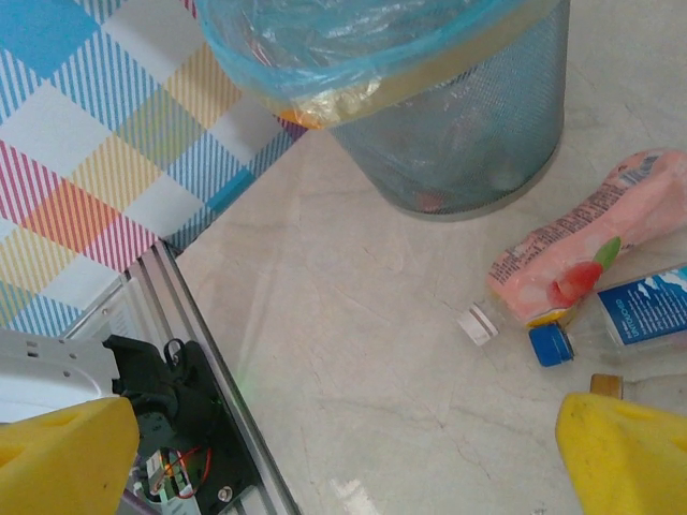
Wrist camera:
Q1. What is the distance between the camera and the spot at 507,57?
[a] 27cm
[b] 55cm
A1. a

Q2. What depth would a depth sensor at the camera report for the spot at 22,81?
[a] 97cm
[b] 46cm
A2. b

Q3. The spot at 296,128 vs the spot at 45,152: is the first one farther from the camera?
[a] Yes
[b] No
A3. a

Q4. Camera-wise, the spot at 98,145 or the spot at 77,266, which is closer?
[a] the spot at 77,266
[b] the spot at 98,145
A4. b

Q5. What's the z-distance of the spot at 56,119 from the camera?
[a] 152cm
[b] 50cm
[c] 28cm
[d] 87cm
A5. b

